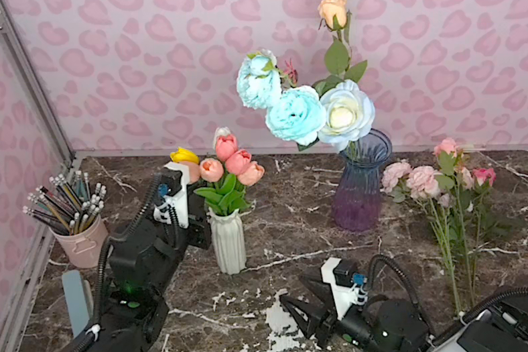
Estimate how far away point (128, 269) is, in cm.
61.7
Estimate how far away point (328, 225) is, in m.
1.095
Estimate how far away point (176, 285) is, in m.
1.002
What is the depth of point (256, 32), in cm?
103.3
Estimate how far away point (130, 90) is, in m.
1.135
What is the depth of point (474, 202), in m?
1.103
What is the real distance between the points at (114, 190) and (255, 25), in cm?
49.5
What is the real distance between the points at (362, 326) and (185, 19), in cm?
68.2
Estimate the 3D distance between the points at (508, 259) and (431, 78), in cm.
42.5
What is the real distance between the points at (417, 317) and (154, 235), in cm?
37.9
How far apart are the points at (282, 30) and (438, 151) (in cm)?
42.4
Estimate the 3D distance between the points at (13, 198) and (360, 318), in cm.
76.5
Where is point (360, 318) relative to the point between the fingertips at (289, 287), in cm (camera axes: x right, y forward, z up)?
10.9, -5.9, -3.7
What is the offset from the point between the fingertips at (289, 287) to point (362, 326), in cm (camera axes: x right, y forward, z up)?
11.0, -6.6, -4.9
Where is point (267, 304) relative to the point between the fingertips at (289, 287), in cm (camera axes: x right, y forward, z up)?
-4.2, 13.6, -5.8
